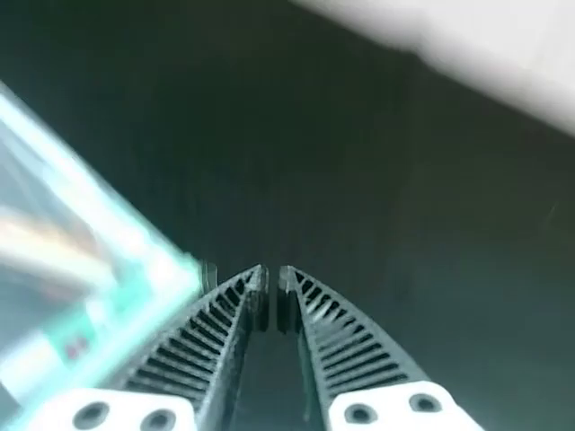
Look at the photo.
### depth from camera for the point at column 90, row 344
Approx. 199 mm

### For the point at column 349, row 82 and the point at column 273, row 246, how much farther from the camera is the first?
Approx. 114 mm

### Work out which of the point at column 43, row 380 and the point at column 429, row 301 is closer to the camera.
The point at column 43, row 380

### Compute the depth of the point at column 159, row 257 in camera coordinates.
Approx. 233 mm

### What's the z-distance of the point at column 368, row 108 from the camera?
Approx. 358 mm

